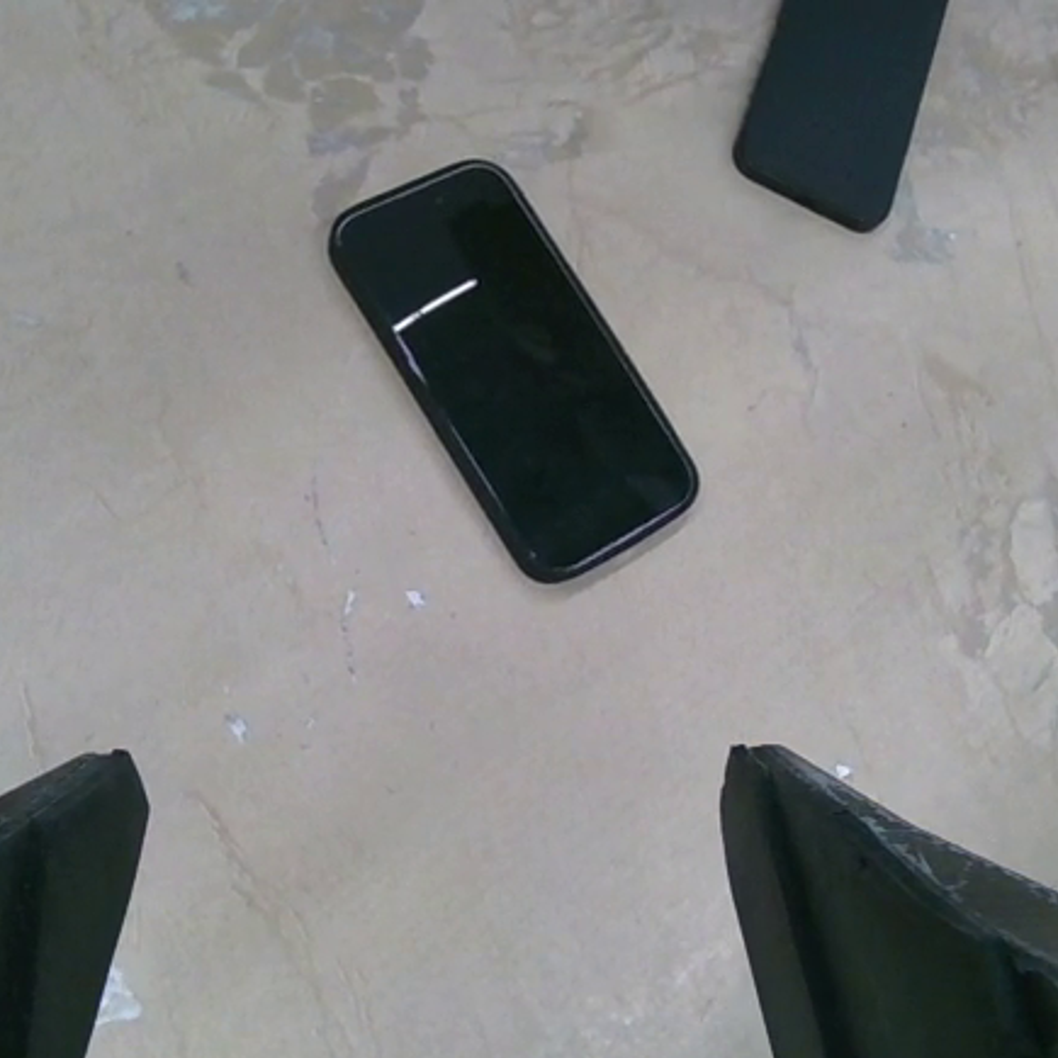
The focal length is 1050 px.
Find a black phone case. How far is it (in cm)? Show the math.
Pixel: (820, 147)
Edges: (758, 76), (913, 119)
Size in the image = sqrt((913 - 758)^2 + (119 - 76)^2) = 161 px
Real size: about 7.1 cm
Depth = focal length * real size / size in the image = 1050 * 7.1 / 161 = 46.3 cm
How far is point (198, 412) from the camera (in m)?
0.346
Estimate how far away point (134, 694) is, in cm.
32.0
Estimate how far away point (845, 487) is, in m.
0.402
